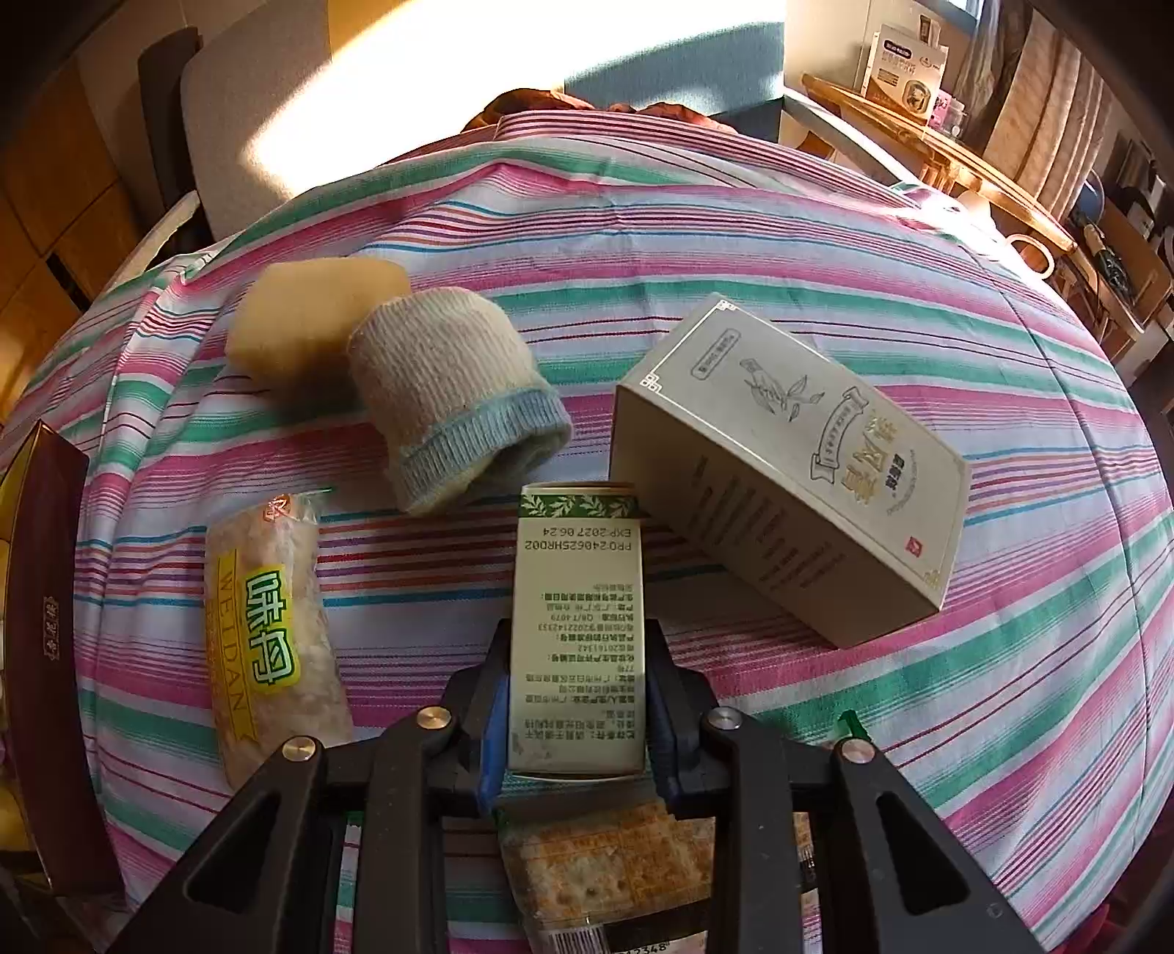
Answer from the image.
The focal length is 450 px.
- Not the length, the width: how wide is the small green-banded box in inches? A rough figure will do. Leave out the unit.
= 1
- Checking: how far is the rolled sock from my camera right now in inches? A rough figure will do. Leave out the unit.
= 5
